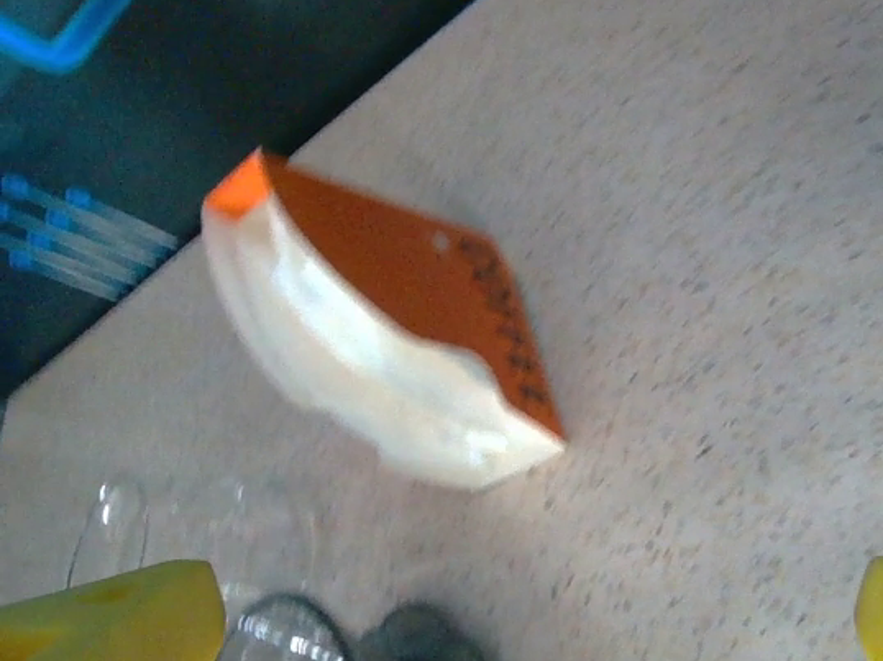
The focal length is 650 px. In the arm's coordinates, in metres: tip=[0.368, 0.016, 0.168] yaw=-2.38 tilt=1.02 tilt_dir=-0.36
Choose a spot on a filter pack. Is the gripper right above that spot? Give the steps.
Filter pack: at (386, 338)
Where the gripper would land: (814, 612)
Gap right in the image ≈ -0.110 m
Gap up in the image ≈ 0.095 m
Image right, in the arm's axes = (cos(yaw), sin(yaw)) = (cos(-2.38), sin(-2.38)) = (-0.724, -0.690)
Image up, in the arm's axes = (-sin(yaw), cos(yaw)) = (0.690, -0.724)
Move = gap right × image right + gap up × image up = -0.110 × (-0.724, -0.690) + 0.095 × (0.690, -0.724) = (0.145, 0.007) m
New position = tip + move = (0.368, 0.016) + (0.145, 0.007) = (0.513, 0.023) m
Length of the move = √(0.145² + 0.007²) = 0.145 m
Lined up (within 0.02 m)? 0.145 ≥ 0.02, so no
